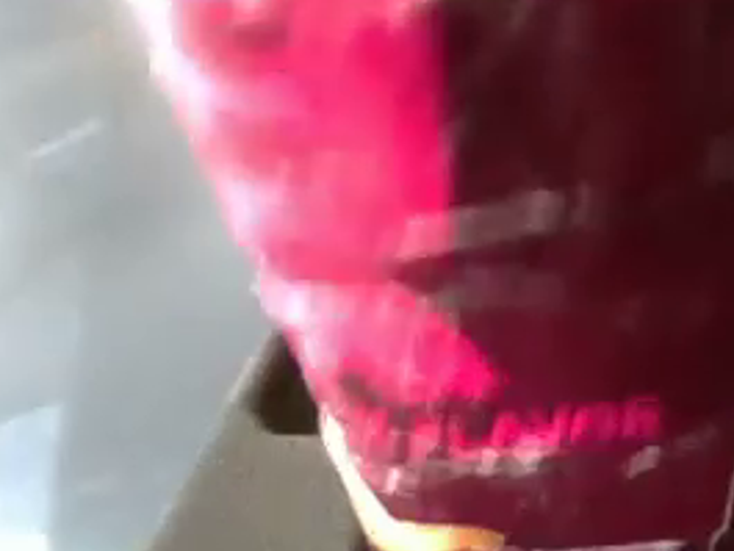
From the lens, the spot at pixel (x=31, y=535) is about 8 inches away.
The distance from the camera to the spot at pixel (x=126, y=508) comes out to 8 inches.
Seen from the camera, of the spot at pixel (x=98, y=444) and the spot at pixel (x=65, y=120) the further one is the spot at pixel (x=65, y=120).
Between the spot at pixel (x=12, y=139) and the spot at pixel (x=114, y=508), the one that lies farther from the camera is the spot at pixel (x=12, y=139).
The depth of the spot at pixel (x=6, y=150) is 11 inches.
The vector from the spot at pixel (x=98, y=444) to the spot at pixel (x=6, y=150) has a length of 4 inches.
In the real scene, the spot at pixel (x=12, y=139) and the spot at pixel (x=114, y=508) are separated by 5 inches, point to point.
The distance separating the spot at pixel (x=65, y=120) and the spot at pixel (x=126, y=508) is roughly 5 inches.
